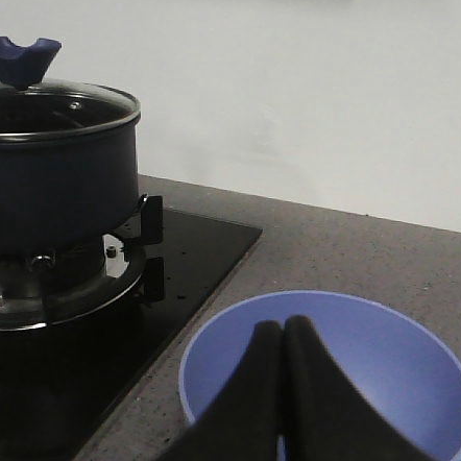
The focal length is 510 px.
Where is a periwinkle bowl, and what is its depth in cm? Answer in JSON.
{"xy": [398, 385], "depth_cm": 30.7}
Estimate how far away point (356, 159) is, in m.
0.617
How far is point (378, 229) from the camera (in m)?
0.596
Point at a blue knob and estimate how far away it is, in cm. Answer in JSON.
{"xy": [13, 56], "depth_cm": 37.4}
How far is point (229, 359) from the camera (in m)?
0.306
